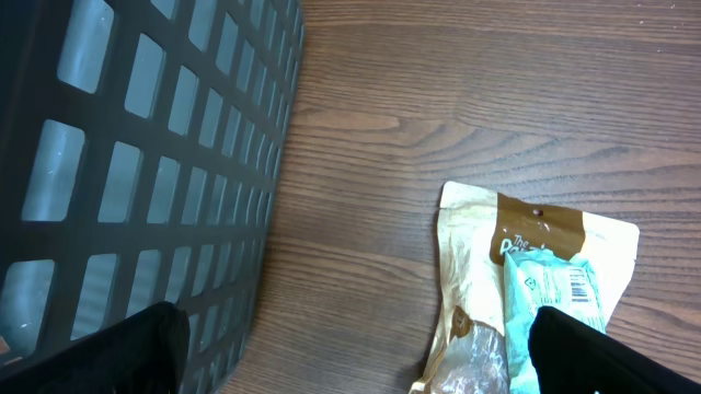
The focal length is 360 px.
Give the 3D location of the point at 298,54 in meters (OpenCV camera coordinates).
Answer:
(-0.044, -0.120, 0.296)

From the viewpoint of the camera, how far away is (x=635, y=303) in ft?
0.903

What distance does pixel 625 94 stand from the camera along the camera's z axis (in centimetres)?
29.1

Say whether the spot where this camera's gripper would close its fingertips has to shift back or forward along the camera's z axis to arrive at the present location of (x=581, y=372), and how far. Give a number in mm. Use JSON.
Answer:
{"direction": "back", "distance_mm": 20}

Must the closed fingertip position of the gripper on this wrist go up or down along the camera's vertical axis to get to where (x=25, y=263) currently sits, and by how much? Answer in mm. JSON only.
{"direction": "up", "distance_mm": 18}

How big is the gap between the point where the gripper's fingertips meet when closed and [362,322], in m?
0.222

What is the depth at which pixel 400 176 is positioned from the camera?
1.023ft

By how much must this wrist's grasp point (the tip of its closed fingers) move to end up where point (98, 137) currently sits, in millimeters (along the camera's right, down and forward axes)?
(-70, -51, 4)

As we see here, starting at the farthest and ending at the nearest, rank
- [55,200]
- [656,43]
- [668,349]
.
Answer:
1. [656,43]
2. [668,349]
3. [55,200]

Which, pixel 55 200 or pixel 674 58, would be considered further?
pixel 674 58

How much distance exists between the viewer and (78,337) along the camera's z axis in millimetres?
103

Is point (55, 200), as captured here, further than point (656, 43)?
No

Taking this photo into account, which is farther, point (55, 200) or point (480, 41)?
point (480, 41)

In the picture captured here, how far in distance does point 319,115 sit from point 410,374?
0.239 meters

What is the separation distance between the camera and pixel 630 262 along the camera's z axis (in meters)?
0.275

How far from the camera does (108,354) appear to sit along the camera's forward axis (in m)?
0.069

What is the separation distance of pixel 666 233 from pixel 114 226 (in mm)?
363

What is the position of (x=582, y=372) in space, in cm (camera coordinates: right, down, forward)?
(4.9, 3.7, 7.5)

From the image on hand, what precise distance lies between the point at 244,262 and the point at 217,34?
0.496 ft

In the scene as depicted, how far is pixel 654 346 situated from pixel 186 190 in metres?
0.346

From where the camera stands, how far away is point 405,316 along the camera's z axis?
11.81 inches

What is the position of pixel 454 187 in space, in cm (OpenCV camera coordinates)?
(8.6, -0.9, 29.9)

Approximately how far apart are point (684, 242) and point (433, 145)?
0.208m

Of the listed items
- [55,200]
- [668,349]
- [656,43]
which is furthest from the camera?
[656,43]

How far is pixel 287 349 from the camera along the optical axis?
0.313m

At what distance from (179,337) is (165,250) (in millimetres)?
56

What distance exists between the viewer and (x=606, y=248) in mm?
275
